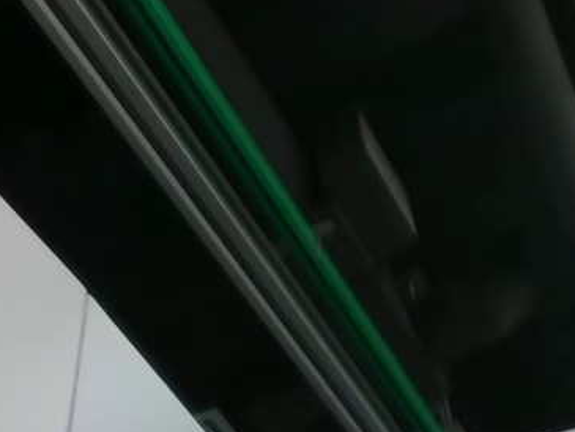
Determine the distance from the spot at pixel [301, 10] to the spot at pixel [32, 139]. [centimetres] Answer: Around 80.3 centimetres.
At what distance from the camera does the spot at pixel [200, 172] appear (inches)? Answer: Around 96.4 inches.
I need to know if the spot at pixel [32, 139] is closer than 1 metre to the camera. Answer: No.
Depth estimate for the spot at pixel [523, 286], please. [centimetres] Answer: Around 335.6 centimetres.
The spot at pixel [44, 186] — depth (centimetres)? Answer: Around 246.2 centimetres.
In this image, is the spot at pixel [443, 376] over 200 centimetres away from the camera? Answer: Yes.
